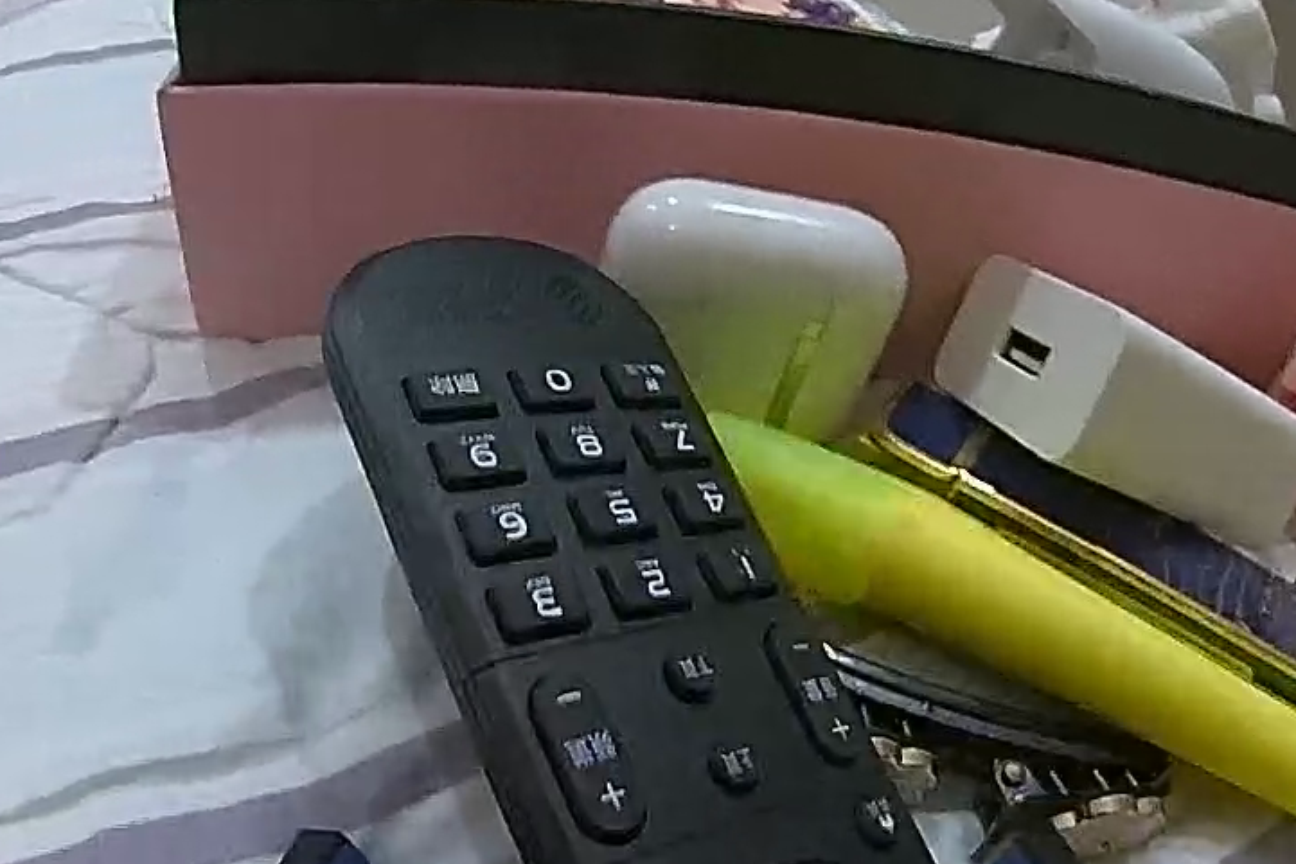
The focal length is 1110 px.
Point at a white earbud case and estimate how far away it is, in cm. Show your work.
Location: (757, 290)
Endpoints: (602, 256), (886, 341)
Span in the image = sqrt((886 - 602)^2 + (341 - 256)^2) = 296 px
Actual span: about 4.1 cm
Distance from the camera = focal length * actual span / span in the image = 1110 * 4.1 / 296 = 15.4 cm
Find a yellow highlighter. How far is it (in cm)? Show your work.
Location: (1056, 622)
Endpoints: (1006, 678), (1058, 569)
Span in the image = sqrt((1058 - 1006)^2 + (678 - 569)^2) = 121 px
Actual span: about 1.5 cm
Distance from the camera = focal length * actual span / span in the image = 1110 * 1.5 / 121 = 13.8 cm
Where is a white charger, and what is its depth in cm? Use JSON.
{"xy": [1127, 399], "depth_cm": 13.6}
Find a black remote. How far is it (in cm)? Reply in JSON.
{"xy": [696, 821], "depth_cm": 10.2}
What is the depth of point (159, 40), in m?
0.224
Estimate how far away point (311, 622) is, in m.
0.133
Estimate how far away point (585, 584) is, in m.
0.112
